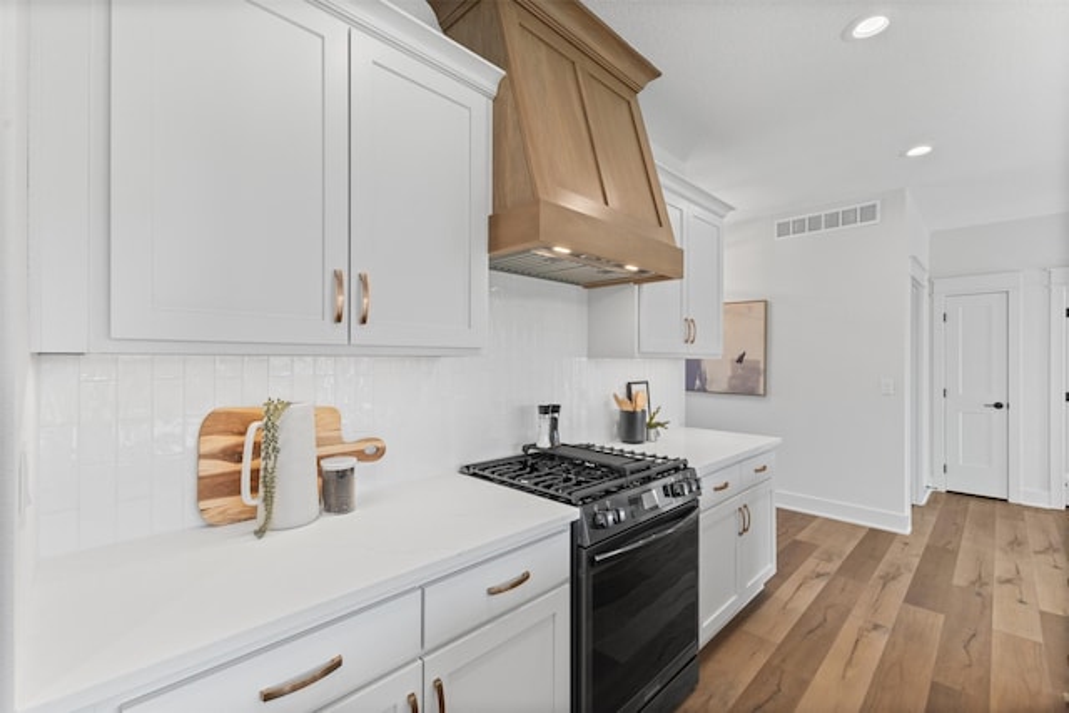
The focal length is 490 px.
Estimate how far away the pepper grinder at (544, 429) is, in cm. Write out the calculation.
Edge pixels: (547, 404), (544, 448)
Physical span ≈ 20.3 cm
Span in the image = sqrt((547 - 544)^2 + (448 - 404)^2) = 44 px
Depth = focal length * physical span / span in the image = 490 * 20.3 / 44 = 226.1 cm
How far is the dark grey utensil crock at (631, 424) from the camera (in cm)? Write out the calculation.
Edge pixels: (633, 410), (633, 444)
Physical span ≈ 18.3 cm
Span in the image = 444 - 410 = 34 px
Depth = focal length * physical span / span in the image = 490 * 18.3 / 34 = 263.7 cm
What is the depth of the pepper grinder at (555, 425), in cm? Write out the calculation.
Edge pixels: (555, 403), (554, 447)
Physical span ≈ 19.9 cm
Span in the image = sqrt((555 - 554)^2 + (447 - 403)^2) = 44 px
Depth = focal length * physical span / span in the image = 490 * 19.9 / 44 = 221.6 cm
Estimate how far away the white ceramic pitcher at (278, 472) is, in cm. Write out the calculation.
Edge pixels: (274, 400), (282, 530)
Physical span ≈ 35.0 cm
Span in the image = sqrt((282 - 274)^2 + (530 - 400)^2) = 130 px
Depth = focal length * physical span / span in the image = 490 * 35.0 / 130 = 131.9 cm
